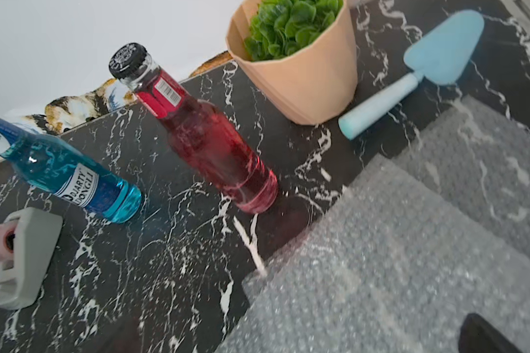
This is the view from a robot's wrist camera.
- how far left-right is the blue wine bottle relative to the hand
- Estimate: 27.4 centimeters to the left.
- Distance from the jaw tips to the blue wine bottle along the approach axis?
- Approx. 24.3 centimeters.
